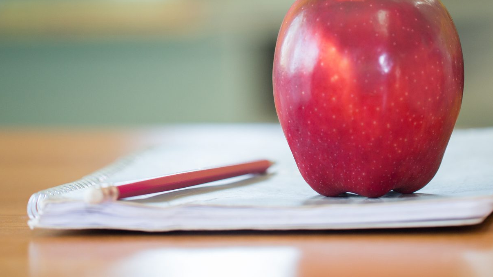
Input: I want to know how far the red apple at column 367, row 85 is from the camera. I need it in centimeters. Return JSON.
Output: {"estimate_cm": 48.5}
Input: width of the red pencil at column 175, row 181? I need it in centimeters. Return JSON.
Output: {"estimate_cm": 0.6}
